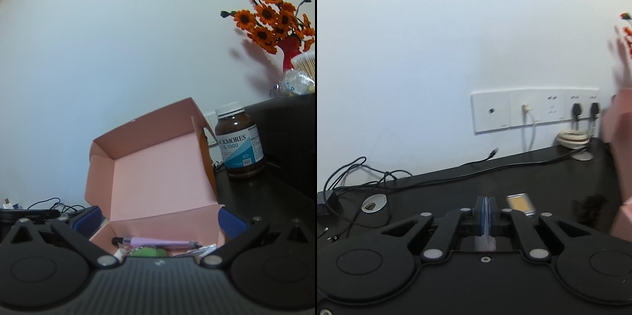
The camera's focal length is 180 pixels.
Does the camera see the black desk seen at (534, 179) at a greater distance than the tan insert seen at (520, 202)? (Y/N)
=> Y
What depth does the camera see the spot at pixel (586, 216) at?
=> roughly 20.0 cm
Which one is more in the foreground, the spot at pixel (537, 137) or the spot at pixel (342, 199)?
=> the spot at pixel (342, 199)
What is the distance between the camera and the spot at pixel (347, 101)?
=> roughly 32.0 cm
Along the viewing direction, how far away is the spot at pixel (447, 168)?
=> roughly 43.4 cm
What's the z-distance of the spot at pixel (412, 42) from the camera?
=> roughly 31.2 cm
